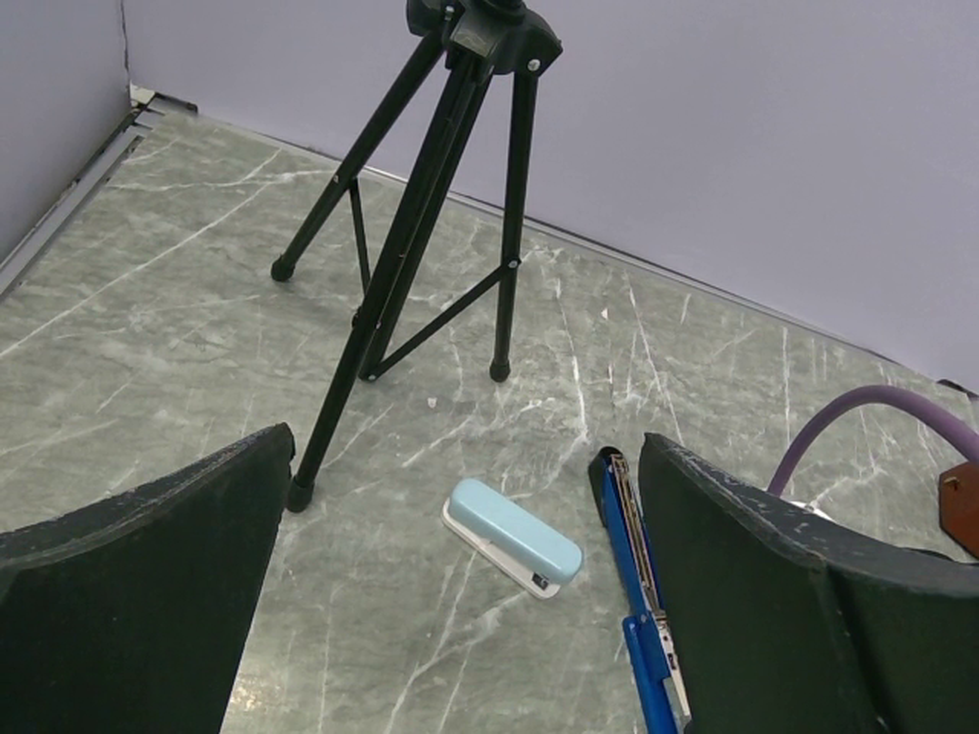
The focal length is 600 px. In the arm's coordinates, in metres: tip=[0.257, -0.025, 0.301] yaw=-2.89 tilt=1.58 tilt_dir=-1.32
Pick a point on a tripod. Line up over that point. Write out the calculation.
Tripod: pixel (487, 38)
Going straight down, the gripper lands at: (301, 686)
Error right in the picture ≈ -0.004 m
Error up in the picture ≈ 0.200 m
Picture right, in the arm's axes = (cos(yaw), sin(yaw)) = (cos(-2.89), sin(-2.89)) = (-0.969, -0.249)
Picture up, in the arm's axes = (-sin(yaw), cos(yaw)) = (0.249, -0.969)
Move = error right × picture right + error up × picture up = -0.004 × (-0.969, -0.249) + 0.200 × (0.249, -0.969) = (0.054, -0.193) m
Goal = tip + move = (0.257, -0.025) + (0.054, -0.193) = (0.311, -0.218) m
Distance to move = √(0.054² + (-0.193)²) = 0.200 m
Lined up before moving (within 0.02 m)? 0.200 ≥ 0.02, so no
